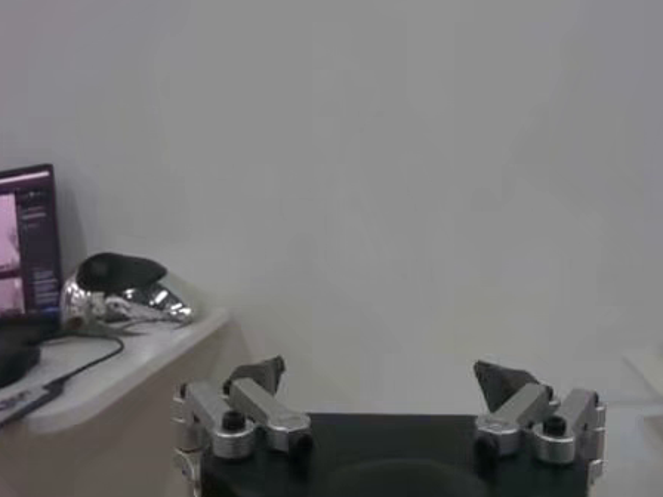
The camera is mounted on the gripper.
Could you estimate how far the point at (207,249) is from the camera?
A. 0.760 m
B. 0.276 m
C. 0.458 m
A
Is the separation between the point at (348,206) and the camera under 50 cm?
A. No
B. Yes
A
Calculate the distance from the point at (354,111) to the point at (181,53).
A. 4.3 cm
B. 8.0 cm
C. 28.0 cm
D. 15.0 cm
C
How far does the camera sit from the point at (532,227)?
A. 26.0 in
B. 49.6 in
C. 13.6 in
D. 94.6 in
A
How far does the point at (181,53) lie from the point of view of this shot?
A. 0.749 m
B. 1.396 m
A
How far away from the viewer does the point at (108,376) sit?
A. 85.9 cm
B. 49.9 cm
B
